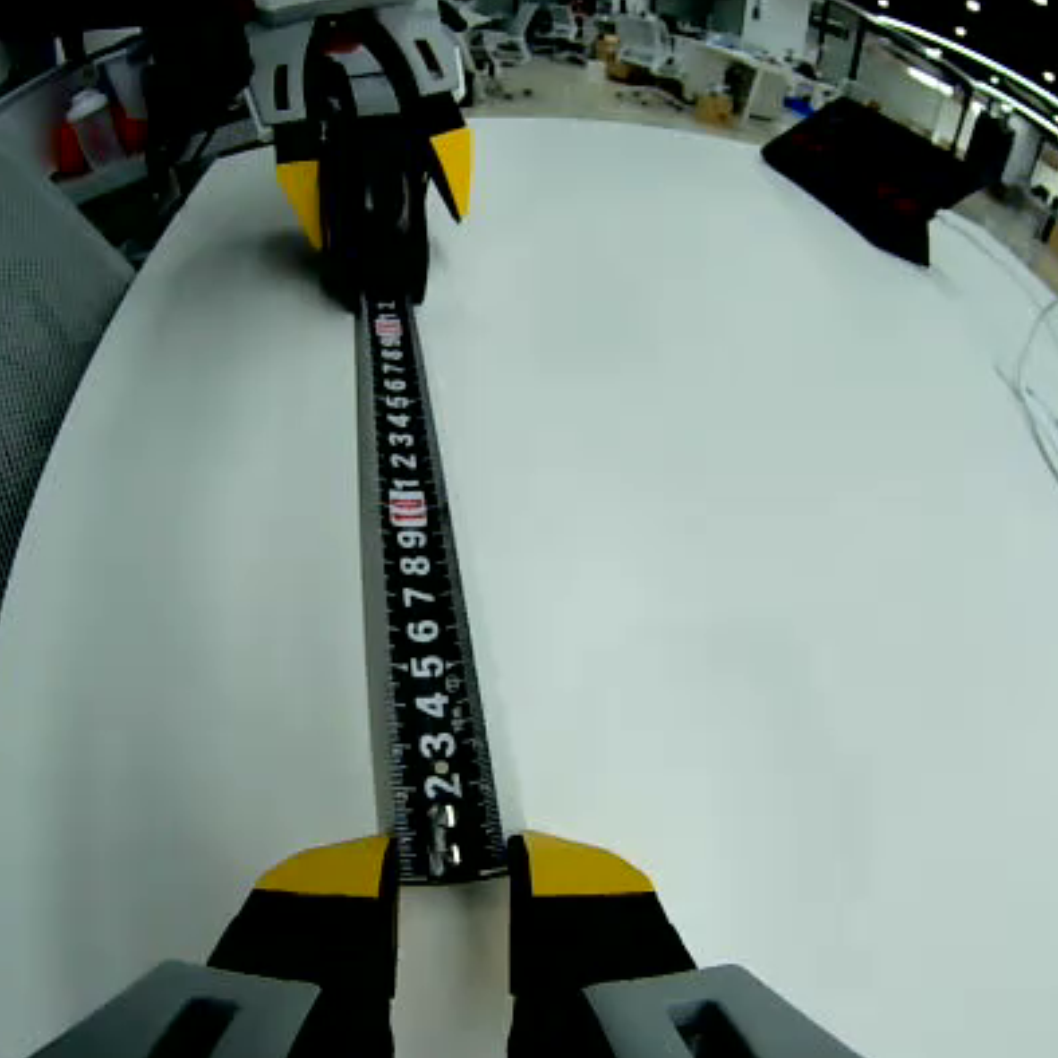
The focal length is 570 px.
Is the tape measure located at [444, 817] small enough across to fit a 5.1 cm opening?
Yes.
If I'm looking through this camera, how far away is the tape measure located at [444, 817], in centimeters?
11.6
